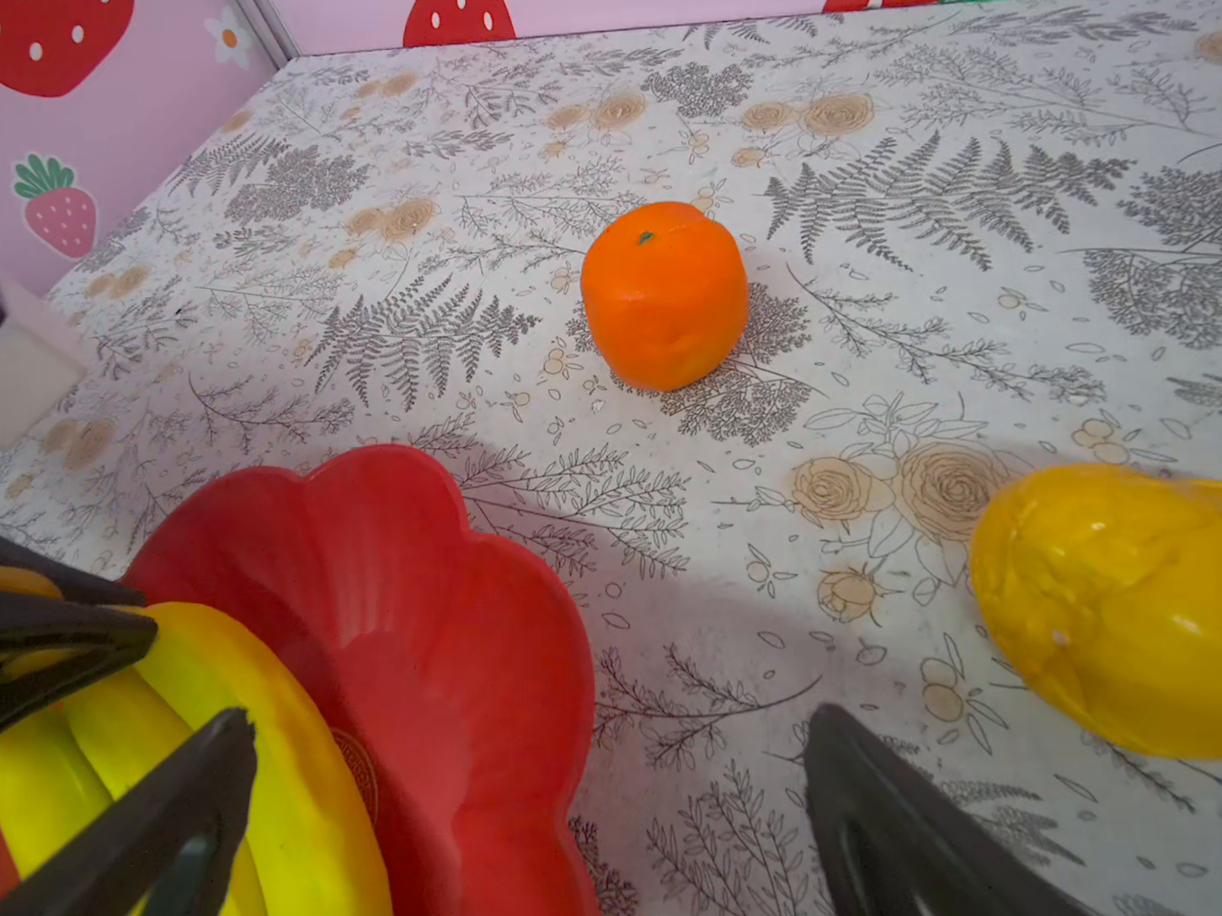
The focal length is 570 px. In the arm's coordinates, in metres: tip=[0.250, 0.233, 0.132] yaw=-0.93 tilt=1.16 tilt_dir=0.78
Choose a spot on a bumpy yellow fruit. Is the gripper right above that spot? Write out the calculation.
Bumpy yellow fruit: pixel (1155, 598)
Going straight down, the gripper lands at: (635, 818)
Offset right in the image ≈ 0.133 m
Offset up in the image ≈ 0.031 m
Image right, in the arm's axes = (cos(yaw), sin(yaw)) = (cos(-0.93), sin(-0.93)) = (0.598, -0.802)
Image up, in the arm's axes = (-sin(yaw), cos(yaw)) = (0.802, 0.598)
Move = offset right × image right + offset up × image up = 0.133 × (0.598, -0.802) + 0.031 × (0.802, 0.598) = (0.104, -0.088) m
New position = tip + move = (0.250, 0.233) + (0.104, -0.088) = (0.354, 0.145) m
Length of the move = √(0.104² + (-0.088)²) = 0.136 m
Lined up (within 0.02 m)? 0.136 ≥ 0.02, so no
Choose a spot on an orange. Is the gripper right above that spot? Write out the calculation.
Orange: pixel (661, 275)
Going straight down, the gripper lands at: (635, 818)
Offset right in the image ≈ 0.040 m
Offset up in the image ≈ 0.165 m
Image right, in the arm's axes = (cos(yaw), sin(yaw)) = (cos(-0.93), sin(-0.93)) = (0.598, -0.802)
Image up, in the arm's axes = (-sin(yaw), cos(yaw)) = (0.802, 0.598)
Move = offset right × image right + offset up × image up = 0.040 × (0.598, -0.802) + 0.165 × (0.802, 0.598) = (0.156, 0.067) m
New position = tip + move = (0.250, 0.233) + (0.156, 0.067) = (0.406, 0.300) m
Length of the move = √(0.156² + 0.067²) = 0.170 m
Lined up (within 0.02 m)? 0.170 ≥ 0.02, so no
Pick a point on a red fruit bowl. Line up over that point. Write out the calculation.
Red fruit bowl: pixel (419, 623)
Going straight down, the gripper lands at: (635, 818)
Offset right in the image ≈ -0.078 m
Offset up in the image ≈ 0.063 m
Image right, in the arm's axes = (cos(yaw), sin(yaw)) = (cos(-0.93), sin(-0.93)) = (0.598, -0.802)
Image up, in the arm's axes = (-sin(yaw), cos(yaw)) = (0.802, 0.598)
Move = offset right × image right + offset up × image up = -0.078 × (0.598, -0.802) + 0.063 × (0.802, 0.598) = (0.004, 0.100) m
New position = tip + move = (0.250, 0.233) + (0.004, 0.100) = (0.254, 0.333) m
Length of the move = √(0.004² + 0.100²) = 0.100 m
Already lined up (within 0.02 m)? 0.100 ≥ 0.02, so no
